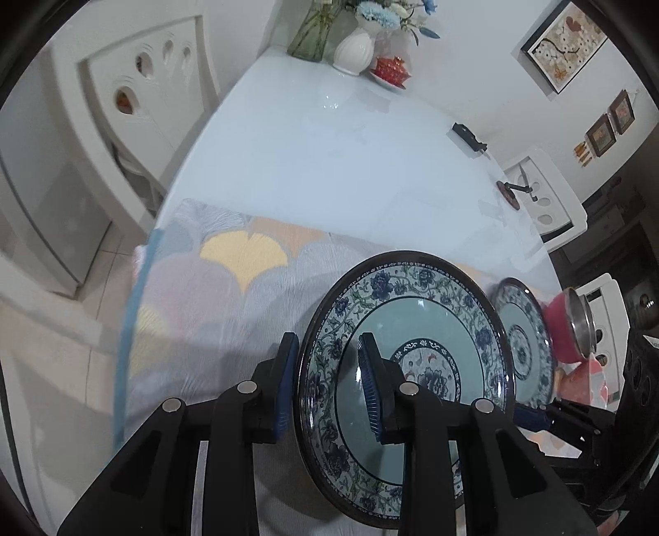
the surface at column 112, row 275 vs the surface at column 361, row 408 closest: the surface at column 361, row 408
the surface at column 345, row 334 vs the surface at column 254, row 158 closest: the surface at column 345, row 334
the surface at column 447, row 183 vs the surface at column 398, row 441 closest: the surface at column 398, row 441
depth reading for the surface at column 396, row 86: 52.1cm
3D dist the surface at column 396, row 86 to the surface at column 447, row 183: 39.7cm
the surface at column 254, row 158–the surface at column 112, row 275 distance: 89.4cm
